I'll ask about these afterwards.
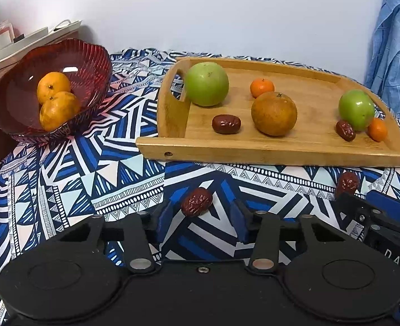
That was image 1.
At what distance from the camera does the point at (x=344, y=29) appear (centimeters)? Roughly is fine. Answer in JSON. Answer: {"estimate_cm": 43}
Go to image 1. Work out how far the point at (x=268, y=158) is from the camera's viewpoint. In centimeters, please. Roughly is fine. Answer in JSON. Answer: {"estimate_cm": 20}
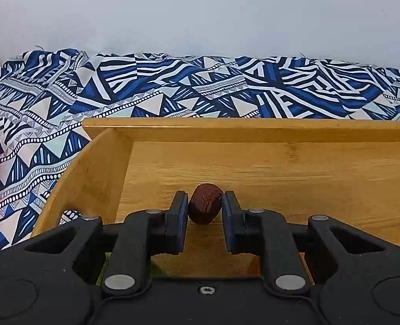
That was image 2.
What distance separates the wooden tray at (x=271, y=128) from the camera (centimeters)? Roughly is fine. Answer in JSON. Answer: {"estimate_cm": 22}
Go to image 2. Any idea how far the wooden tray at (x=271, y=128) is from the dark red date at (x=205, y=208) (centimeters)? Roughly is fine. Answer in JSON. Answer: {"estimate_cm": 9}
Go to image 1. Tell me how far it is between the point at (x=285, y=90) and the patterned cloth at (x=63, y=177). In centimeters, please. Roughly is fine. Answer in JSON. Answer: {"estimate_cm": 35}
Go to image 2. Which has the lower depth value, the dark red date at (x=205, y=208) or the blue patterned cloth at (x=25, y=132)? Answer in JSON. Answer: {"estimate": "dark red date"}
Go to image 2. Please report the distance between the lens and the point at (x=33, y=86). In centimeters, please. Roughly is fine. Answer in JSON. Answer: {"estimate_cm": 33}
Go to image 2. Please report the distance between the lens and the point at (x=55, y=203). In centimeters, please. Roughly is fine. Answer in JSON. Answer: {"estimate_cm": 16}
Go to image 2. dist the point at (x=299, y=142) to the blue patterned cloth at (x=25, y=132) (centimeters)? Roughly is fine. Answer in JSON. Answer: {"estimate_cm": 26}
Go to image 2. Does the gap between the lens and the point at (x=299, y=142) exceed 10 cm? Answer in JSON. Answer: {"estimate": true}
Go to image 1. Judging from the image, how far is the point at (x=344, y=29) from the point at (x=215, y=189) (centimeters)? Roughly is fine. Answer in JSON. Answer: {"estimate_cm": 66}
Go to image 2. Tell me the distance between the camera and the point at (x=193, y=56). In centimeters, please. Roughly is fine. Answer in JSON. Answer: {"estimate_cm": 40}
